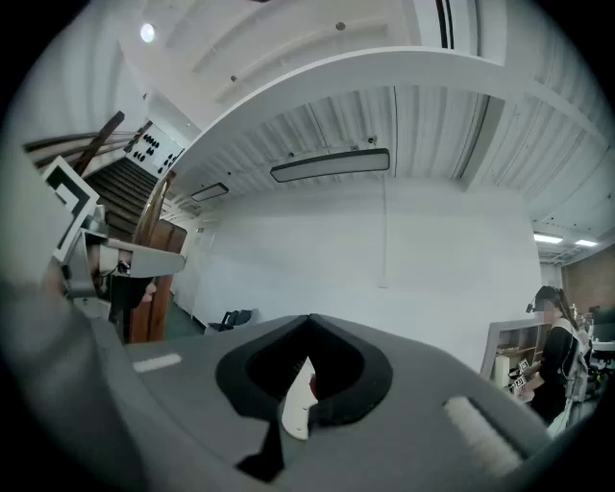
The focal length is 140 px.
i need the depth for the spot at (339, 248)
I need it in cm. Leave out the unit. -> 151.6
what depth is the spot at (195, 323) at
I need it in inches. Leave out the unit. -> 79.0
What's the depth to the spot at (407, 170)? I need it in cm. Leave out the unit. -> 136.4
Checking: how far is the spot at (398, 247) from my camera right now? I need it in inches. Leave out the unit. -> 49.9
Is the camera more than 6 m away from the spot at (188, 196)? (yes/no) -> No.
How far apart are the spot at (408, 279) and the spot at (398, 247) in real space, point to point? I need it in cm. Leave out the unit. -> 31.5
